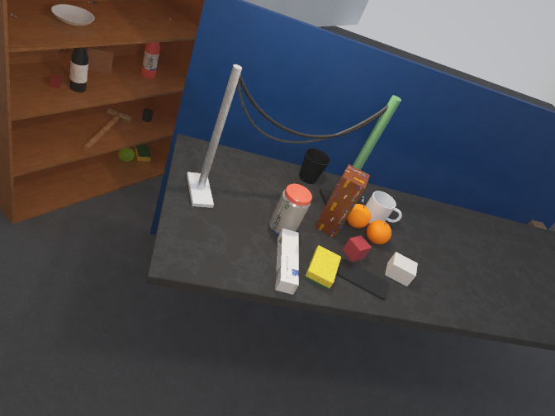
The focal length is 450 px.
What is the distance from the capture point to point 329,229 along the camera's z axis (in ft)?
4.25

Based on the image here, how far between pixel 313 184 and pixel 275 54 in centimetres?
45.6

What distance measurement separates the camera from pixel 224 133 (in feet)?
5.54

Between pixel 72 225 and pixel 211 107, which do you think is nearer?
pixel 211 107

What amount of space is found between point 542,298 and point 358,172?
78.3 cm

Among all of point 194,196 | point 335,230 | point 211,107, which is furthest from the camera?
point 211,107

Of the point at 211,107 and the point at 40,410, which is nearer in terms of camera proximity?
the point at 40,410

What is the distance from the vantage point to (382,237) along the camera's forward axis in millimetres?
1310

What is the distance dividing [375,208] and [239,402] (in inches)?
33.37

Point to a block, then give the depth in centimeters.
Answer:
[401,269], 123.5 centimeters

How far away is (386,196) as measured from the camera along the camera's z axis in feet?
4.71

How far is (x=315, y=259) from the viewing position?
1.17 m

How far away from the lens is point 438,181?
1.90m

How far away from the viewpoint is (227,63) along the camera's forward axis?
59.33 inches

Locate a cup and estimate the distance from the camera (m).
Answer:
(311, 167), 1.416 m

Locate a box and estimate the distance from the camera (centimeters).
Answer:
(287, 262), 111.4 centimeters

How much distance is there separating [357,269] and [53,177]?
1.53m

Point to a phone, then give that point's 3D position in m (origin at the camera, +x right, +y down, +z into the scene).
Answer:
[363,279], at (0.235, 0.194, 1.209)

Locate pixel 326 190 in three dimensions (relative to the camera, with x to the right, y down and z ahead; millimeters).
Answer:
(161, -58, 1448)

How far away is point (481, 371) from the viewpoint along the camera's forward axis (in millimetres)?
2094

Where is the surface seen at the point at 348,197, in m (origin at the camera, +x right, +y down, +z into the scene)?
(0.194, -0.029, 1.218)
